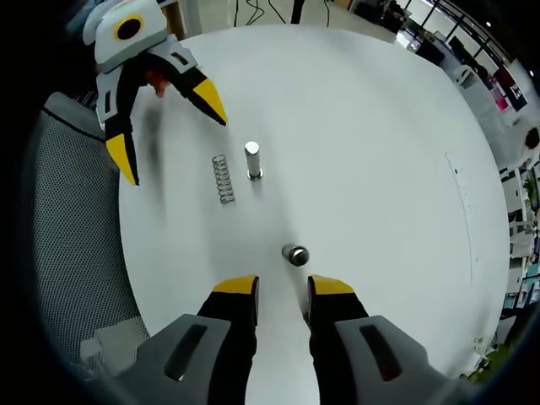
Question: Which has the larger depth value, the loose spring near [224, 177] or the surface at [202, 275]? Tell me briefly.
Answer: Farther: the loose spring near [224, 177]

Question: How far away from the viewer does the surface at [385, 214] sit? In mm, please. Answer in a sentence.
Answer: The surface at [385, 214] sits about 192 mm away.

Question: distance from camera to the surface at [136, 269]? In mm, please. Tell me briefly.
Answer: Maybe 153 mm.

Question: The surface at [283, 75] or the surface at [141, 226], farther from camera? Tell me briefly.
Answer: The surface at [283, 75], I'd say.

